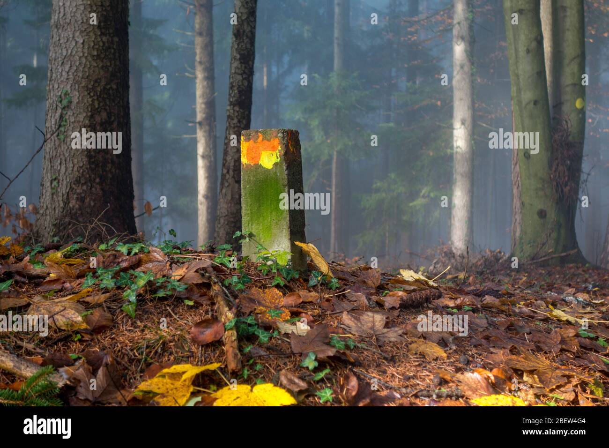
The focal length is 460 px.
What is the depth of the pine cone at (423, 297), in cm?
333.5
